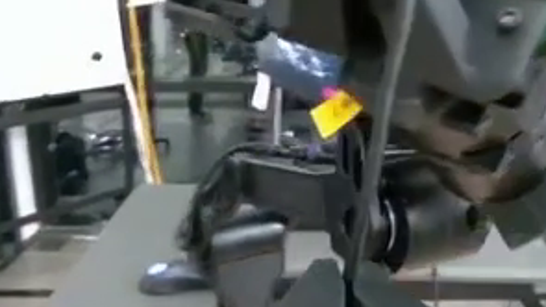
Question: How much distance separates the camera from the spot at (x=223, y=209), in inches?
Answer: Roughly 19.0 in

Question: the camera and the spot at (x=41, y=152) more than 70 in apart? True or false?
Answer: True

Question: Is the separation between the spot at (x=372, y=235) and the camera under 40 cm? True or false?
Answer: True

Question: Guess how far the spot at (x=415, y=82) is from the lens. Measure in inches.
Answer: Roughly 6.8 in

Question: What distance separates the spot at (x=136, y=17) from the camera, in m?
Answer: Roughly 2.992 m

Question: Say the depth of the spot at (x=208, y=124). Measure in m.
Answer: Roughly 3.582 m

